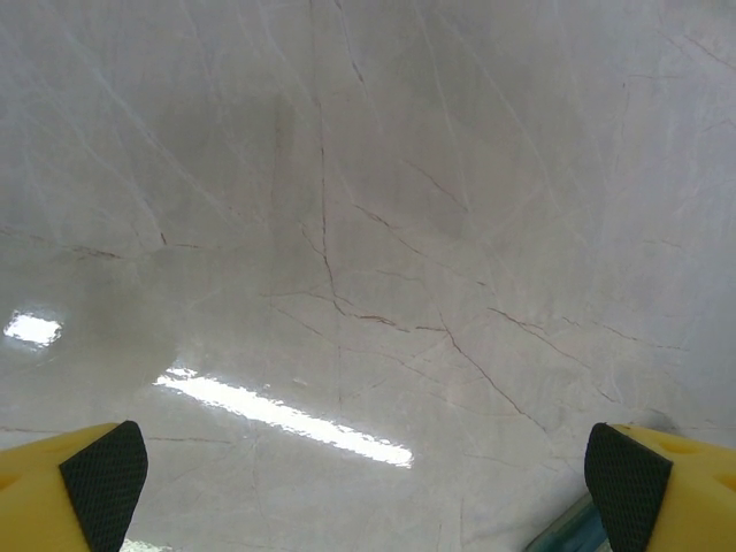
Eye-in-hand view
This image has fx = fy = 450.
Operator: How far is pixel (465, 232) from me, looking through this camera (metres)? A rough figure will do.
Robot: Its depth is about 0.13 m.
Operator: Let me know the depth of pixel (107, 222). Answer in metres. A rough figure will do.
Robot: Around 0.10 m.
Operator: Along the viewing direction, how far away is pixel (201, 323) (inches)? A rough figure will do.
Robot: Around 5 in.
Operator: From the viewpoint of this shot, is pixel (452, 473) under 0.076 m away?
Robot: No
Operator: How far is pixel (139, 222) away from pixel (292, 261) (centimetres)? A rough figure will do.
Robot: About 4 cm apart.
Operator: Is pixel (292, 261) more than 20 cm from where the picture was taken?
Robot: No
